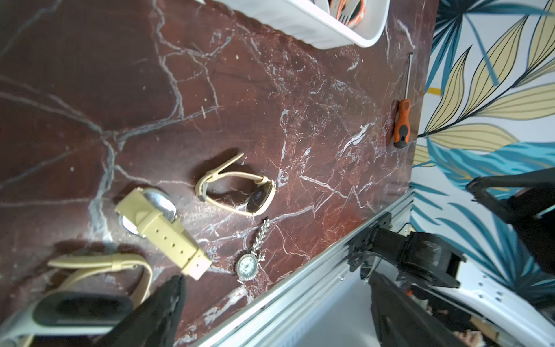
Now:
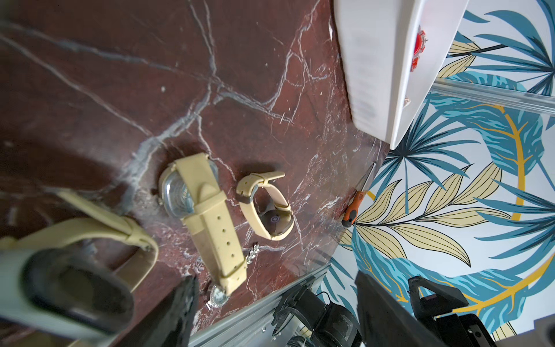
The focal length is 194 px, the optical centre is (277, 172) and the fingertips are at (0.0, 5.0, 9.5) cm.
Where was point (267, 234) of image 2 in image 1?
[246, 213]
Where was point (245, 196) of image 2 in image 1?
[201, 196]
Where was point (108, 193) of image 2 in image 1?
[92, 246]
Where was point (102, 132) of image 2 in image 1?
[57, 217]
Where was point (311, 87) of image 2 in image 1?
[217, 62]
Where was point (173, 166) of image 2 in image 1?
[116, 209]
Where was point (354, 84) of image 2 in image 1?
[265, 19]
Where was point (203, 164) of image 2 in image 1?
[136, 196]
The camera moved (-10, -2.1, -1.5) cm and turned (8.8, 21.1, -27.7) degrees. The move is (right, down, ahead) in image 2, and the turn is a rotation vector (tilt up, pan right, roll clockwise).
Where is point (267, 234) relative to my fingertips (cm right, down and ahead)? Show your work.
Same point in image 1: (246, 213)
Lens distortion: small
Corrected for the turn = (246, 213) rotated by (-8.8, -21.1, 27.7) degrees = (136, 211)
Parallax in x = 136 - 267 = -131 px
Pixels from centre = 136 - 277 = -141 px
Depth = (focal length · move right - pixels from centre · move ahead) / parallax = (194 · (-10) - (-141) · (-1.5)) / (-131) = (-1940 - 211.5) / (-131) = -2151.5 / (-131) = 16.4 cm
Right of the camera ≈ -0.8 cm
Down from the camera ≈ 4.9 cm
Offset = (right, down, depth) - fingertips = (-0.8, 4.9, 16.4) - (0.0, 5.0, 9.5) = (-0.8, -0.1, 6.9) cm
Is that point where the fingertips would close? no
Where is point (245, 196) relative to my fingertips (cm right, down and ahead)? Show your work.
Same point in image 1: (201, 196)
Lens distortion: small
Corrected for the turn = (201, 196) rotated by (-8.8, -21.1, 27.7) degrees = (88, 166)
Parallax in x = 88 - 245 = -157 px
Pixels from centre = 88 - 277 = -189 px
Depth = (focal length · move right - pixels from centre · move ahead) / parallax = (194 · (-10) - (-189) · (-1.5)) / (-157) = (-1940 - 283.5) / (-157) = -2223.5 / (-157) = 14.2 cm
Right of the camera = (x - centre x) · depth / focal length = (245 - 277) · 14.2 / 194 = -2.3 cm
Down from the camera = (y - centre y) · depth / focal length = (196 - 172) · 14.2 / 194 = 1.8 cm
Offset = (right, down, depth) - fingertips = (-2.3, 1.8, 14.2) - (0.0, 5.0, 9.5) = (-2.3, -3.2, 4.7) cm
Is that point where the fingertips would close? no
